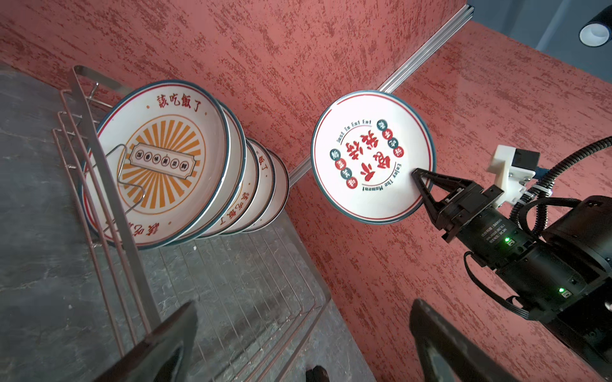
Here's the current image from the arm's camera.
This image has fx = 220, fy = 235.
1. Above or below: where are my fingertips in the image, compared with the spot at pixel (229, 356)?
Above.
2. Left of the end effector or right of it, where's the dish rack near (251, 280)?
Left.
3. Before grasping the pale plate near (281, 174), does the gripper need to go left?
Yes.
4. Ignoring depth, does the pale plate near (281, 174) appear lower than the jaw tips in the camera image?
No.
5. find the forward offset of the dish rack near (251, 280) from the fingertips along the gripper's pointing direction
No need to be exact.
252 mm.
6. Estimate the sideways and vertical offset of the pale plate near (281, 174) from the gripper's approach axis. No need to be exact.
Left: 41 mm, then down: 87 mm.
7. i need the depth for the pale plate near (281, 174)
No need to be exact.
452 mm.
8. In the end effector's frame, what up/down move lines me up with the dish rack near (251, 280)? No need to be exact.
Down: 261 mm.
